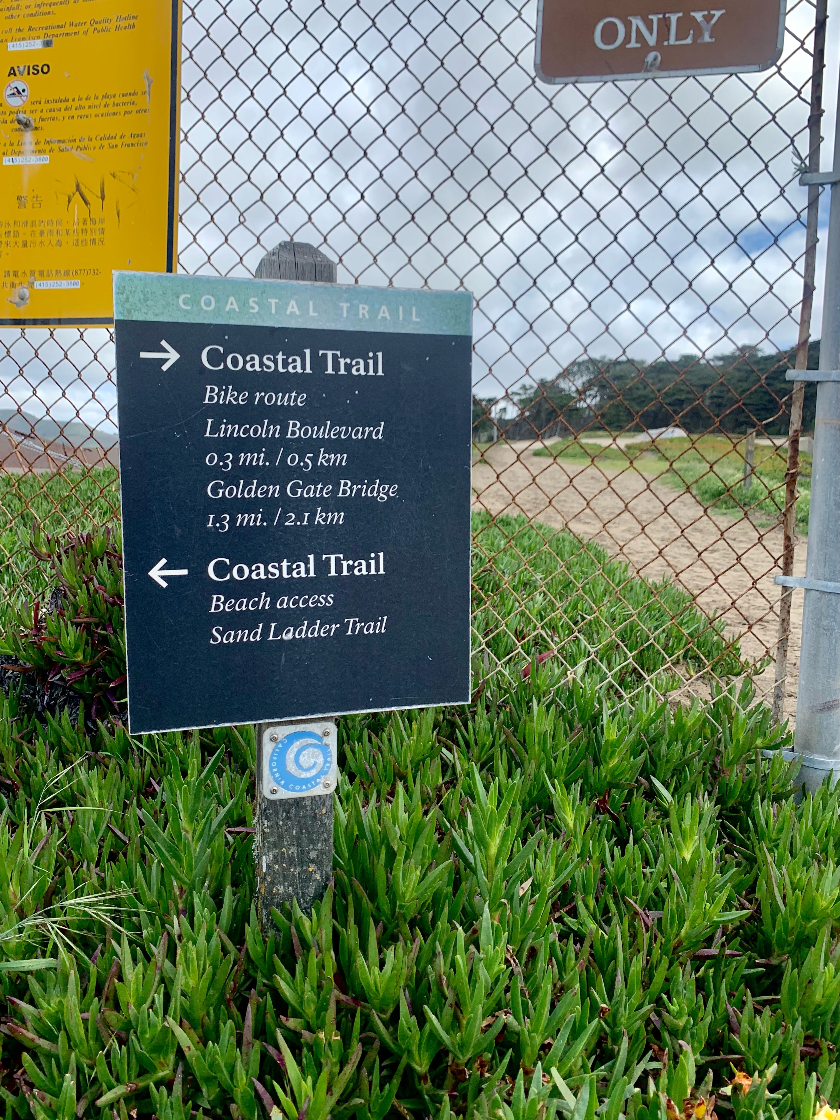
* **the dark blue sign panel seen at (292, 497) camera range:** 1.3 m
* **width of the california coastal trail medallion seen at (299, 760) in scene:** 0.1 m
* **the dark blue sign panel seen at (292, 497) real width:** 0.4 m
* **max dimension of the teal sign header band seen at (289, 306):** 0.4 m
